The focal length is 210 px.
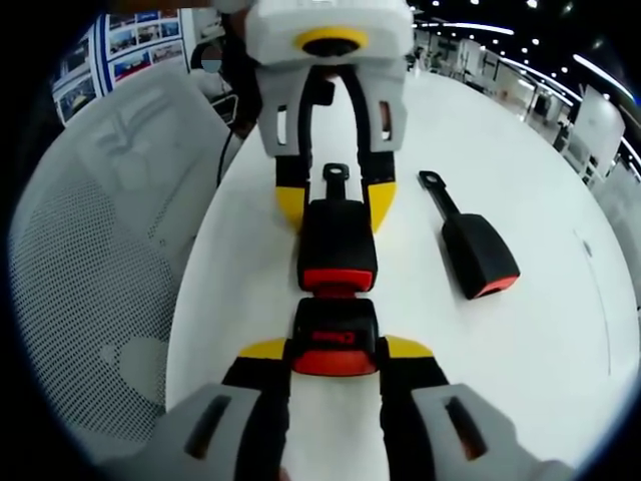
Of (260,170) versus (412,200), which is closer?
(412,200)

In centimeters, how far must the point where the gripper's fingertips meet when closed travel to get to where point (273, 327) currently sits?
4.0

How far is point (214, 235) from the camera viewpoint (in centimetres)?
17.7

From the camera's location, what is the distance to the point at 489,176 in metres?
0.230

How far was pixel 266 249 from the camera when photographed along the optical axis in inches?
6.58

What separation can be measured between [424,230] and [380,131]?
0.098 meters

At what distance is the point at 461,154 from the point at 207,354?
392mm

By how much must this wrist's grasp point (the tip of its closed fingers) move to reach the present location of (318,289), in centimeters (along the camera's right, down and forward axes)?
(-0.9, -3.5, 0.3)

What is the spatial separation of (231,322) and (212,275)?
0.045m

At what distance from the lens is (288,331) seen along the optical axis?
0.129 m

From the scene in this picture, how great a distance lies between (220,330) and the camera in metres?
0.128

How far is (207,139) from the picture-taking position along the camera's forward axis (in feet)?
0.748

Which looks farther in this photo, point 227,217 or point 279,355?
point 227,217

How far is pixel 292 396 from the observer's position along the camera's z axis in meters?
0.104

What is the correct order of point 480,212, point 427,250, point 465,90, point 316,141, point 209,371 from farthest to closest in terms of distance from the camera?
1. point 465,90
2. point 316,141
3. point 480,212
4. point 427,250
5. point 209,371

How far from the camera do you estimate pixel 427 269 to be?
0.152m

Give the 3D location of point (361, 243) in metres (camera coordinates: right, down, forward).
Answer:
(0.022, -0.001, 0.131)

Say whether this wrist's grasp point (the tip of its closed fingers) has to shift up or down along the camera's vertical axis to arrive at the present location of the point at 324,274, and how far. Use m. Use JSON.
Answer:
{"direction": "up", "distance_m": 0.045}

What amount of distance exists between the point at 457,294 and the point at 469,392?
0.107m

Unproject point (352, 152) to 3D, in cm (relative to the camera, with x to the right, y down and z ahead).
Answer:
(3.2, -11.6, 24.7)

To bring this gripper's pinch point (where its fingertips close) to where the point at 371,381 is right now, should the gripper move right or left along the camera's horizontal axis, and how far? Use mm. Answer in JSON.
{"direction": "right", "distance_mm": 24}

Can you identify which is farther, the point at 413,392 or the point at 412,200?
the point at 412,200

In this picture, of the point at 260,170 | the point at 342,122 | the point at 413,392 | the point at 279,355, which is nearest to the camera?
the point at 413,392

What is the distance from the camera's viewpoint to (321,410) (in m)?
0.099

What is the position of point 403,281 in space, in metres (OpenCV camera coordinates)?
(0.057, 0.027, 0.148)

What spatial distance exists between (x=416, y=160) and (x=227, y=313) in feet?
0.869

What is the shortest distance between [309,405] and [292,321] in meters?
0.058
